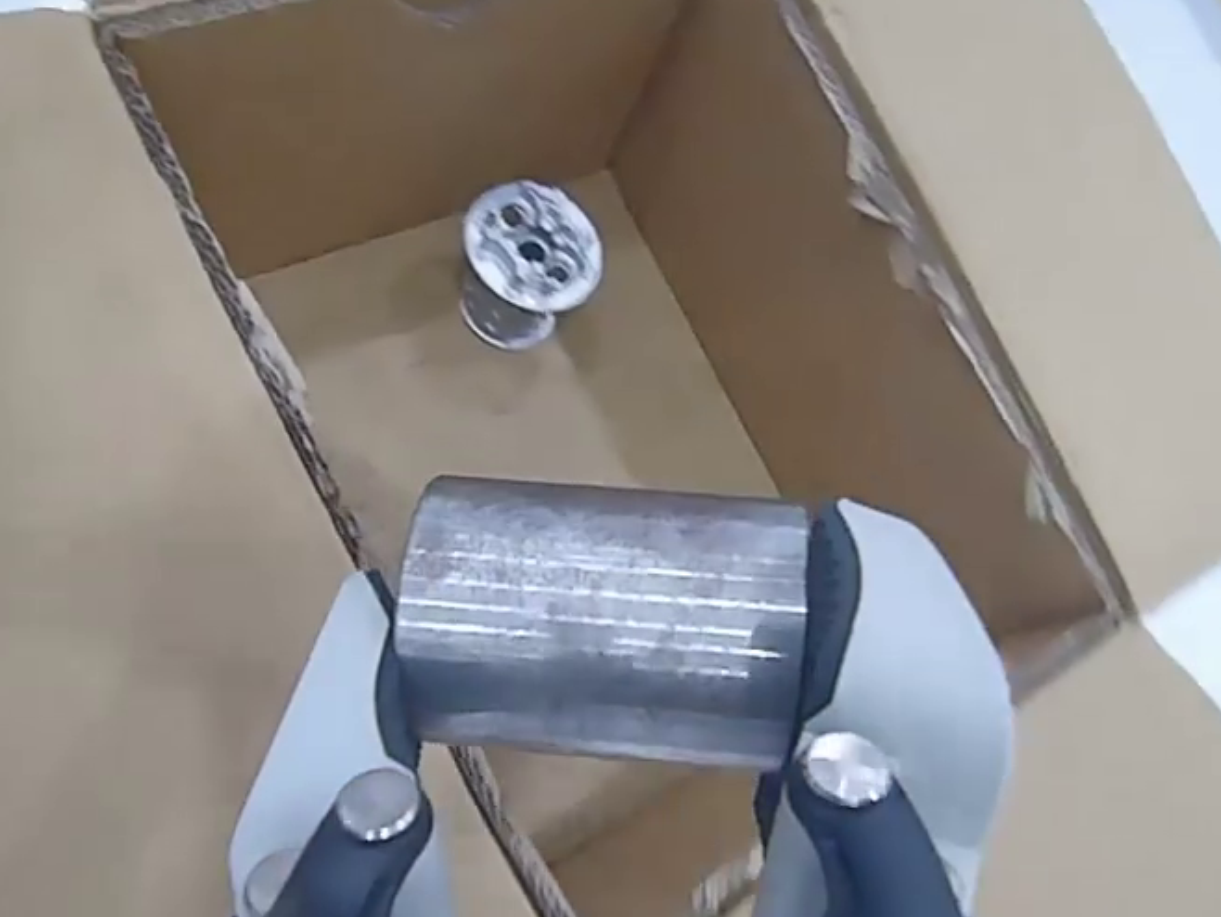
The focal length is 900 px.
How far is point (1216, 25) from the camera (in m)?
1.731
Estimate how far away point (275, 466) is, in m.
0.224
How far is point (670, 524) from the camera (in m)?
0.113
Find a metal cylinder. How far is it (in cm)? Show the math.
Position in the image: (559, 617)
Edge pixels: (397, 606), (802, 637)
Apparent size = √((802 - 397)² + (637 - 606)²) = 406 px
Real size ≈ 4.9 cm
Distance = focal length · real size / apparent size = 900 · 4.9 / 406 = 10.9 cm
